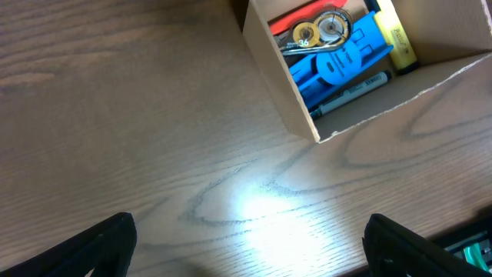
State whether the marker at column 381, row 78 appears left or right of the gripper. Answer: Right
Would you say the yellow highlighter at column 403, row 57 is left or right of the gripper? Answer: Right
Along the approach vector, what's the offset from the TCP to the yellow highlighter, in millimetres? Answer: 240 mm
